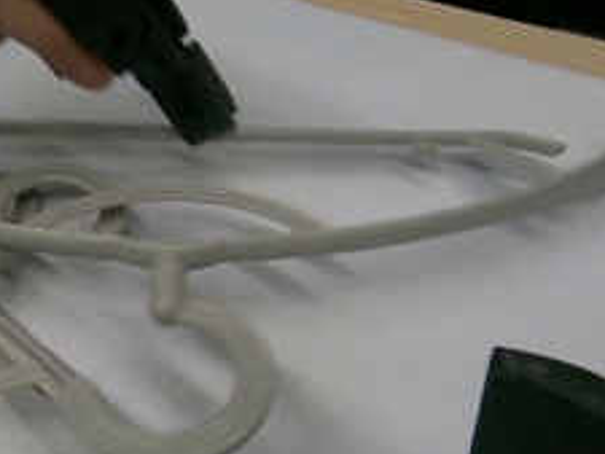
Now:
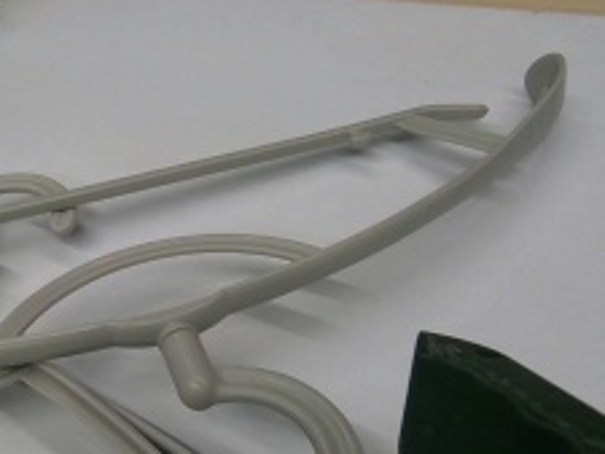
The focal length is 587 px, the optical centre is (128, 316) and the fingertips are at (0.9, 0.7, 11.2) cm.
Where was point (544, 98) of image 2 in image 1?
out of view
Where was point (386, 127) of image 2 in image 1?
[455, 142]
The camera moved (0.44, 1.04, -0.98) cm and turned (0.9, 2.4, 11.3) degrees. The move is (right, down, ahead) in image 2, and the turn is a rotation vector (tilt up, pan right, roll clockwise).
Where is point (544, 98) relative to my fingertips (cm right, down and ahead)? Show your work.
In image 1: out of view, so can't triangulate
Depth by eye: about 26.5 cm
Right of the camera: about 19.0 cm
Down from the camera: about -10.0 cm
Offset = (right, down, depth) - fingertips = (19.0, -10.0, 26.5) - (0.9, 0.7, 11.2) = (18.1, -10.7, 15.3) cm
Between the fingers? no
